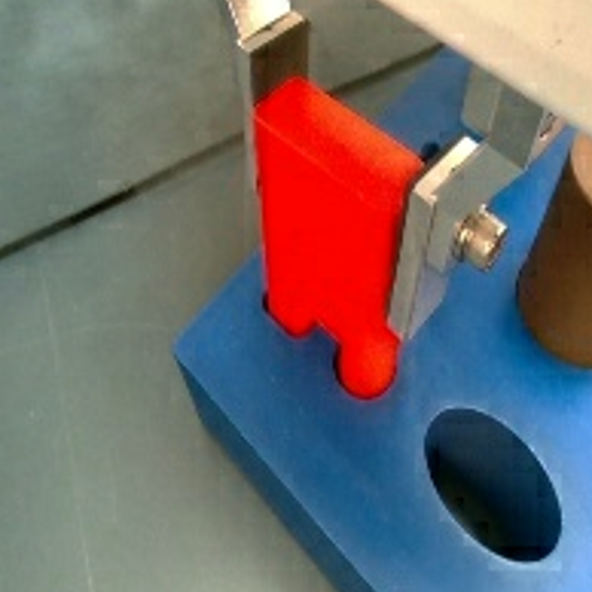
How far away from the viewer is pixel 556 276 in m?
0.152

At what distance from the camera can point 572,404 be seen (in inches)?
6.17

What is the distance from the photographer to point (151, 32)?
277 mm

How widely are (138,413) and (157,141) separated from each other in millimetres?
126

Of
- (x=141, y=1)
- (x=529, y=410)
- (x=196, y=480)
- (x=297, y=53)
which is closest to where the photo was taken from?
(x=297, y=53)

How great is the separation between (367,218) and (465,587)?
8.6 cm

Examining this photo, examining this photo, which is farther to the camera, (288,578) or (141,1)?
(141,1)

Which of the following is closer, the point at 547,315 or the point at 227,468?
the point at 547,315

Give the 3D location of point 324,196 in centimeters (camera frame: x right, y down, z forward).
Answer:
(0.8, -1.9, 12.6)

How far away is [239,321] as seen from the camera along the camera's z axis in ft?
0.601

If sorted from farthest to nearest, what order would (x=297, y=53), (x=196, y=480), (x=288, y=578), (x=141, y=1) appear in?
(x=141, y=1) > (x=196, y=480) > (x=288, y=578) > (x=297, y=53)

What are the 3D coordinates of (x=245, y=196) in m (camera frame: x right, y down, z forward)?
(-0.029, -0.043, 0.279)

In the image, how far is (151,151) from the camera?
284 mm

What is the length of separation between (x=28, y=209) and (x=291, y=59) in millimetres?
197

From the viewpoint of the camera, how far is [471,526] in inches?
7.13

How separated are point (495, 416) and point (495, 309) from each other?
36 millimetres

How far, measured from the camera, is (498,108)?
91 millimetres

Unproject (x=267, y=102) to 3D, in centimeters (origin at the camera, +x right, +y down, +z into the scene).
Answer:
(-0.8, -4.0, 13.5)

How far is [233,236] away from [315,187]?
145 millimetres

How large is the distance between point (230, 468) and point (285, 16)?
0.136m

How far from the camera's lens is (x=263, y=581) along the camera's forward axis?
18.3 centimetres

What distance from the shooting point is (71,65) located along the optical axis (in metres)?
0.268
